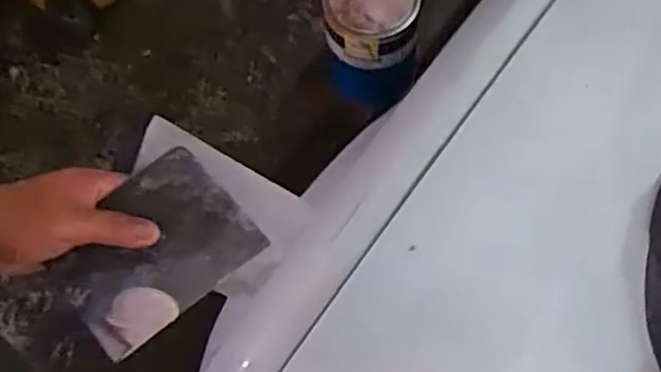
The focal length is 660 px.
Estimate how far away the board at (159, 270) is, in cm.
48.0
